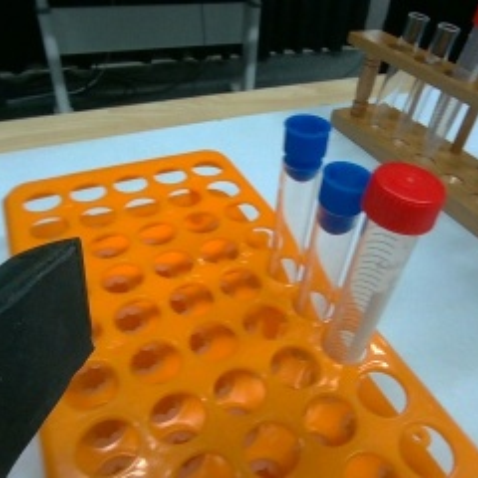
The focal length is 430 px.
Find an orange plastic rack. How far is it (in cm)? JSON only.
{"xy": [210, 393], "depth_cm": 14.7}
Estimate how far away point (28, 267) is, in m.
0.076
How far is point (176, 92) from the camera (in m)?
1.917
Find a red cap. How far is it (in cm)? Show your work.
Location: (403, 198)
Edge pixels: (371, 183), (436, 213)
Apparent size = √((436 - 371)² + (213 - 183)²) = 72 px
Real size ≈ 1.9 cm
Depth = focal length × real size / apparent size = 430 × 1.9 / 72 = 11.3 cm
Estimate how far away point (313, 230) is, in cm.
15.1
